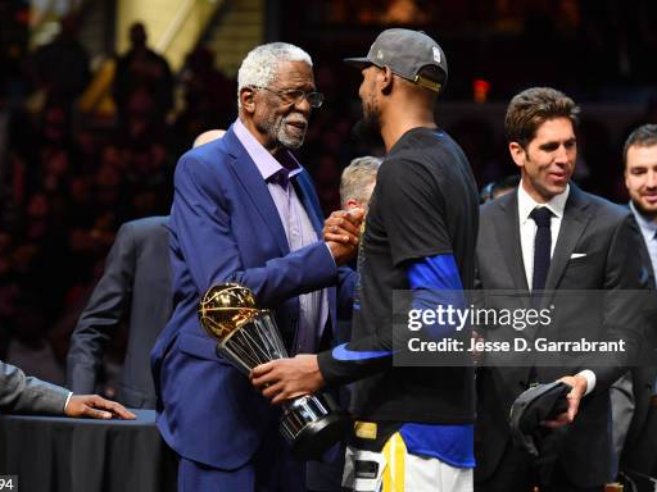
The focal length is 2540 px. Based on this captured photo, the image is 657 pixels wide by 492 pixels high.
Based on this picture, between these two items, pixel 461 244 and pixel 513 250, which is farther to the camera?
pixel 513 250

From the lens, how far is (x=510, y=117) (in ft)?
25.7

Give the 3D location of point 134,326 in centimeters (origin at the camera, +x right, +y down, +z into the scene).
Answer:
(-71, 29, 929)

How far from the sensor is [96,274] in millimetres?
14646

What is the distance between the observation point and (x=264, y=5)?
1006 inches

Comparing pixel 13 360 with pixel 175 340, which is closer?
pixel 175 340

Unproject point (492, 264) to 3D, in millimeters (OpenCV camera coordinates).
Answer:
(495, 56, 7678)

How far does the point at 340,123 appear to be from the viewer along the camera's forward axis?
18.7 m

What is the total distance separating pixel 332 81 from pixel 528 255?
503 inches

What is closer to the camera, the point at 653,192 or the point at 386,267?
the point at 386,267

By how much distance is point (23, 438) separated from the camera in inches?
285

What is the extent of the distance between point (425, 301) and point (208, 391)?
1.06 m

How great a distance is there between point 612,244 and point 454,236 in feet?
4.85

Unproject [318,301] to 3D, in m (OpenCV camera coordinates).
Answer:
(-0.03, 0.16, 7.24)

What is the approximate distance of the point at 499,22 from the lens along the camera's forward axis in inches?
1032

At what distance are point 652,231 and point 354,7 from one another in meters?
16.9

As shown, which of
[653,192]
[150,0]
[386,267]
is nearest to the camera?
[386,267]

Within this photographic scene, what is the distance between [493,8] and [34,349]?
13.7 meters

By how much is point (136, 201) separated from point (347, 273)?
9.35m

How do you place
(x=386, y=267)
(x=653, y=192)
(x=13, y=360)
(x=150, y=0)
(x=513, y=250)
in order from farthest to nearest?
(x=150, y=0) → (x=13, y=360) → (x=653, y=192) → (x=513, y=250) → (x=386, y=267)

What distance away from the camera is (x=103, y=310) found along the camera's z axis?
919 centimetres

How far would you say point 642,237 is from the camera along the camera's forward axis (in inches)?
366

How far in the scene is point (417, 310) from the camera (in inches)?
238
